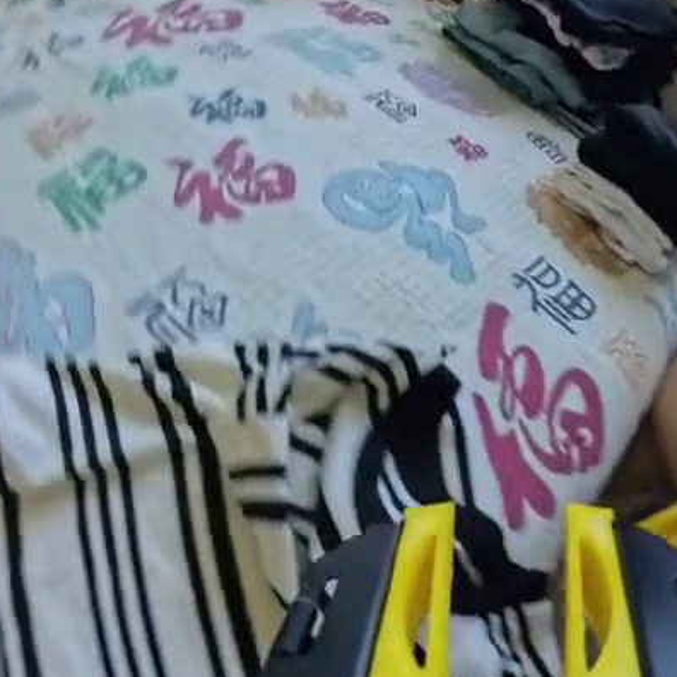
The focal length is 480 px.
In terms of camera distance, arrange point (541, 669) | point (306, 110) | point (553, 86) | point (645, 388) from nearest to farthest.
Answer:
point (541, 669), point (645, 388), point (306, 110), point (553, 86)

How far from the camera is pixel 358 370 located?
1.139ft

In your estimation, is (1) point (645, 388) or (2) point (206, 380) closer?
(2) point (206, 380)

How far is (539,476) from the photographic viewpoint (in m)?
0.34

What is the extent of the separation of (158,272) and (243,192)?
0.373 feet

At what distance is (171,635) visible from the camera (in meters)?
0.24

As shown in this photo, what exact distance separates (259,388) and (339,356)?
62 millimetres

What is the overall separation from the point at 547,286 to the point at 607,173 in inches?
7.66

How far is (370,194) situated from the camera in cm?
48.3

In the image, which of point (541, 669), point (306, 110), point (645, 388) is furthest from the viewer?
point (306, 110)

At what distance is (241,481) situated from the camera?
0.974 ft

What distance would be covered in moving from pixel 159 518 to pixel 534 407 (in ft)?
0.97

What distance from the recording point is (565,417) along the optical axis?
376 millimetres

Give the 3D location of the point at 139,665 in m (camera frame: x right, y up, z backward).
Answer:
(-0.130, -0.169, -0.230)

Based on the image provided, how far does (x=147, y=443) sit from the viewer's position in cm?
31.3

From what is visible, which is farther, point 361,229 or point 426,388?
point 361,229

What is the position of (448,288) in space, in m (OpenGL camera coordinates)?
(0.094, 0.046, -0.427)

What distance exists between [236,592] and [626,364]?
41.1 cm

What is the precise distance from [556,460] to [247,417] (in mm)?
243

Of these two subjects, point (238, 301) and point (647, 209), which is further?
point (647, 209)

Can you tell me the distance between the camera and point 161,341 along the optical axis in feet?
1.17

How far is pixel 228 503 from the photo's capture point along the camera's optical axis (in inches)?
11.67

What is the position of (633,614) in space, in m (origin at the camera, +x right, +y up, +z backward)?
(0.050, -0.047, -0.062)
